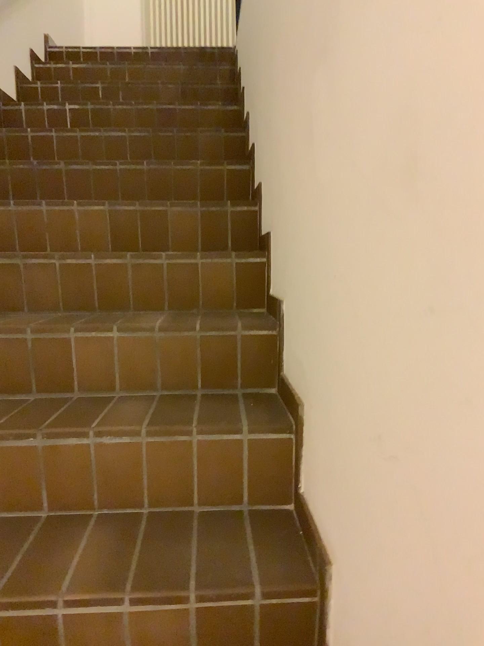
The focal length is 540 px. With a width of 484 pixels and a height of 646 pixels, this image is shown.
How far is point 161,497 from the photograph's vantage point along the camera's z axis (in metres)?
1.14

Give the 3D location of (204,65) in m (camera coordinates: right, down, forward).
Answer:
(-0.22, -1.51, 3.27)

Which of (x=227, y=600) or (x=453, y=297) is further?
(x=227, y=600)

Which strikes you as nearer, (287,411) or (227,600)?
(227,600)

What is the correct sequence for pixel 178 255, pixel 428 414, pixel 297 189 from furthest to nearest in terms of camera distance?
pixel 178 255 → pixel 297 189 → pixel 428 414

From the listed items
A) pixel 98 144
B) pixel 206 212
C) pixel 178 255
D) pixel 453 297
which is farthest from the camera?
pixel 98 144

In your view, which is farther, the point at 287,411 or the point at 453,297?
the point at 287,411

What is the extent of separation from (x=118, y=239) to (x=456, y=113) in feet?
5.11

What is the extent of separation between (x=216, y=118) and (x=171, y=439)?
6.49 ft

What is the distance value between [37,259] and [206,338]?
63 centimetres

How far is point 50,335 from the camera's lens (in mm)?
1366

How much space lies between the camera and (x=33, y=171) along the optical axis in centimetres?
217

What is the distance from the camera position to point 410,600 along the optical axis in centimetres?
52

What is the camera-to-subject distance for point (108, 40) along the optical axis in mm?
4441

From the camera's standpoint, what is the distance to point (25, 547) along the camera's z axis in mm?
1004

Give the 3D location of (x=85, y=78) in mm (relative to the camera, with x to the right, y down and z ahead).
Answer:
(-862, -1318, 3006)

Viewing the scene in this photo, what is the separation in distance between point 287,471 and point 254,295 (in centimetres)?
66

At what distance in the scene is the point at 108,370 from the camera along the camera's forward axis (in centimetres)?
138

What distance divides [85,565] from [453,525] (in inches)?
28.2

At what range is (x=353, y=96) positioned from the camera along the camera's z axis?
715 millimetres

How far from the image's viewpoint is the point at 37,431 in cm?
113

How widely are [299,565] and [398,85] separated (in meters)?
0.76

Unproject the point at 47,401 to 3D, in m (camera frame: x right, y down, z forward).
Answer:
(-0.47, 0.21, 1.31)
